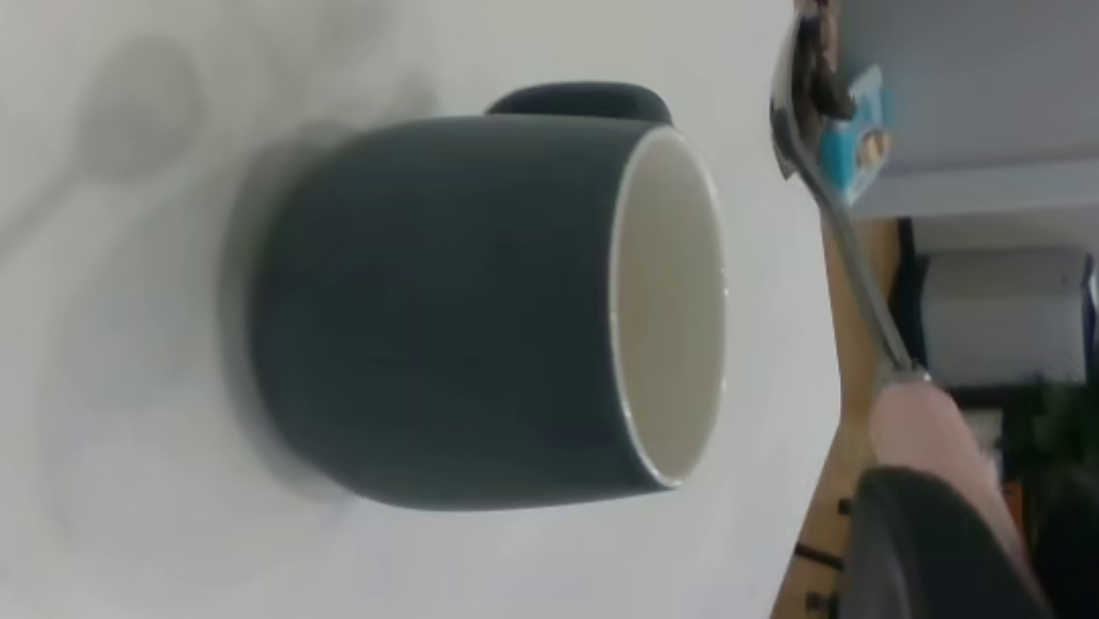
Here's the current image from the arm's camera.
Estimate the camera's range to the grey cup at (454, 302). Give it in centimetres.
roughly 25 centimetres
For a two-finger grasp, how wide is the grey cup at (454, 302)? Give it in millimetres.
roughly 117 millimetres
